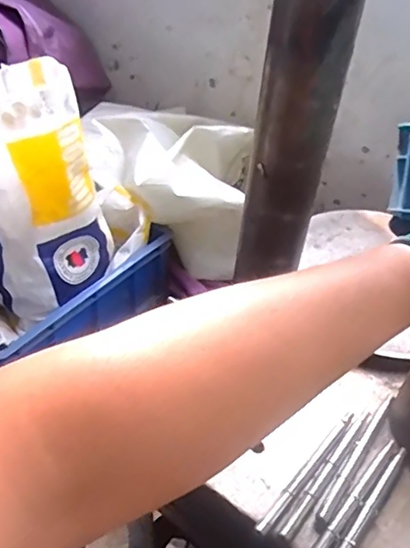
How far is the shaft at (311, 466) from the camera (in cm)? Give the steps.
Endpoints: (352, 413), (258, 533)
Actual span ≈ 14.2 cm
Apparent span = √((352 − 258)² + (533 − 413)²) = 152 px
Focal length ≈ 560 px
Distance from the camera = focal length × actual span ÷ apparent span = 560 × 14.2 ÷ 152 = 52.3 cm
